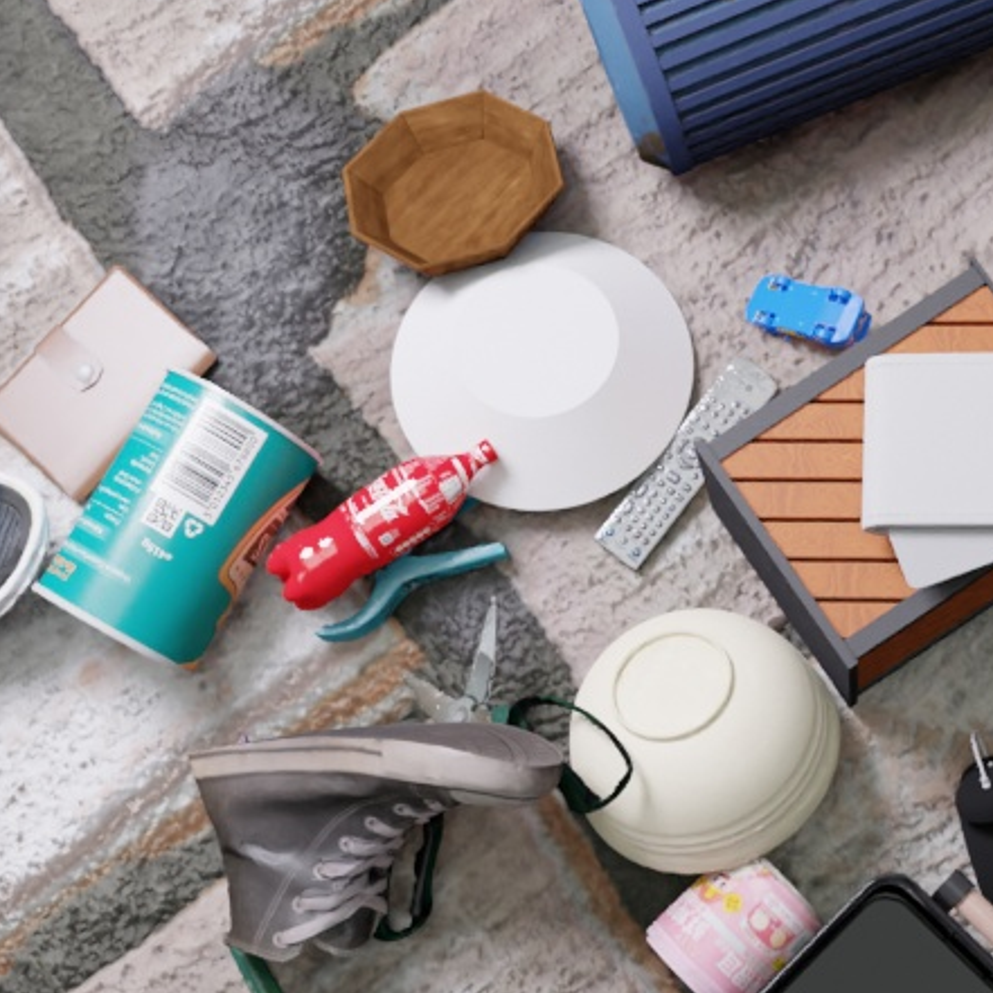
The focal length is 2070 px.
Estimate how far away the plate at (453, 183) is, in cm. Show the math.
Edges: (343, 183), (564, 183)
Real size across the view ≈ 12.7 cm
Size in the image = 564 - 343 = 221 px
Depth = focal length * real size / size in the image = 2070 * 12.7 / 221 = 119.0 cm
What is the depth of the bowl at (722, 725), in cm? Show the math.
Edges: (567, 741), (841, 741)
Real size across the view ≈ 14.6 cm
Size in the image = 841 - 567 = 274 px
Depth = focal length * real size / size in the image = 2070 * 14.6 / 274 = 110.3 cm
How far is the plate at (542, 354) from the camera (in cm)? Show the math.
Edges: (389, 371), (696, 371)
Real size across the view ≈ 17.4 cm
Size in the image = 696 - 389 = 307 px
Depth = focal length * real size / size in the image = 2070 * 17.4 / 307 = 117.3 cm
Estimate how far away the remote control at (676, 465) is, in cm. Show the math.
Edges: (760, 366), (613, 557)
Real size across the view ≈ 13.8 cm
Size in the image = sqrt((760 - 613)^2 + (557 - 366)^2) = 241 px
Depth = focal length * real size / size in the image = 2070 * 13.8 / 241 = 118.5 cm
